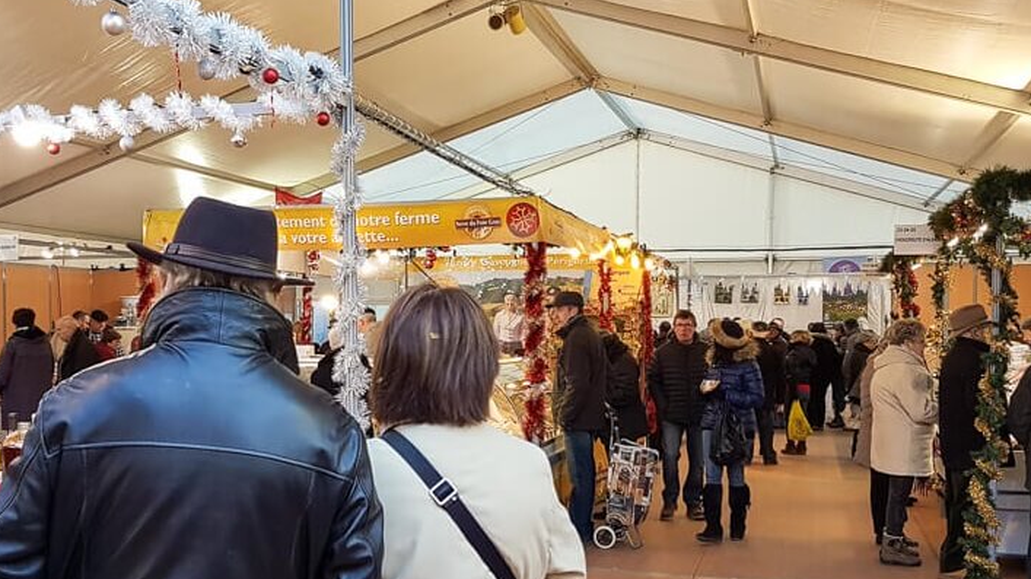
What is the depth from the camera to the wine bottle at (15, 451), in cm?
349.0
